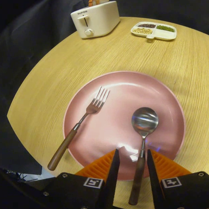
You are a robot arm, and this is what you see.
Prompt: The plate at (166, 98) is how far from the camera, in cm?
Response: ~17.0cm.

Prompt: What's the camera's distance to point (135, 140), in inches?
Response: ~6.6in.

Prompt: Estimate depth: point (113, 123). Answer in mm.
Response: ~191mm.

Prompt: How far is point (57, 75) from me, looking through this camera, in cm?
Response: ~29.5cm.

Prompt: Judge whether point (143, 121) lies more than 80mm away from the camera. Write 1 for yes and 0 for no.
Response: 1

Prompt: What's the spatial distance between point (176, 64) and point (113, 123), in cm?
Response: ~21.5cm.

